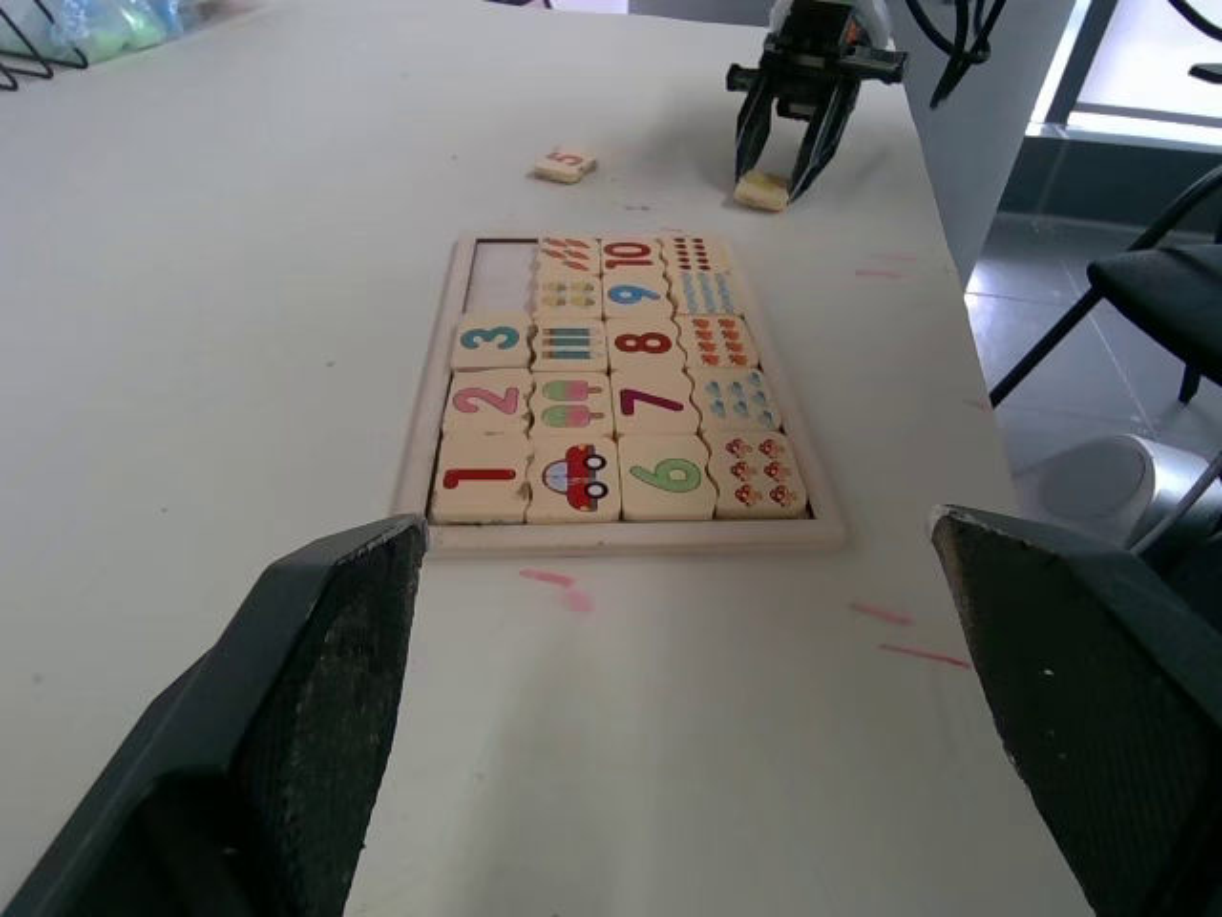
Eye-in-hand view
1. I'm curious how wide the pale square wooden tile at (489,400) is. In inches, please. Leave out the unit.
1.0
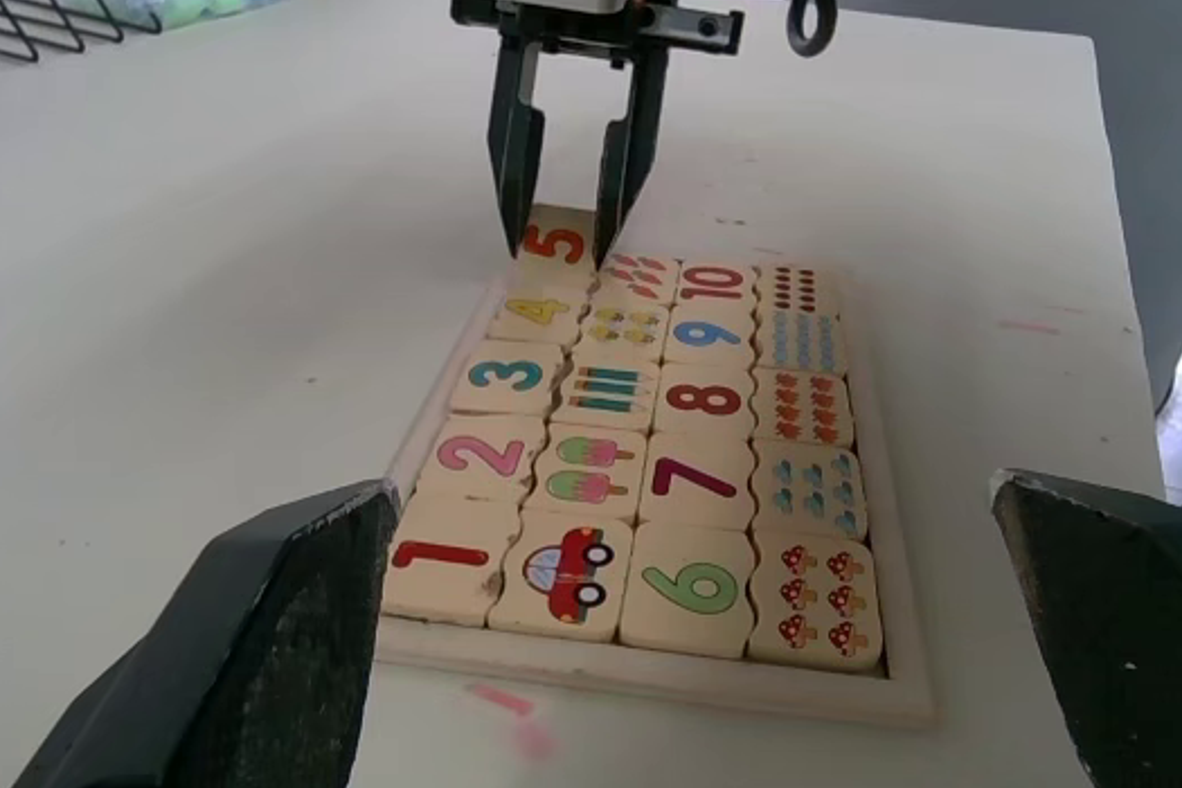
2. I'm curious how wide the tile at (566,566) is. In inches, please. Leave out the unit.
1.1
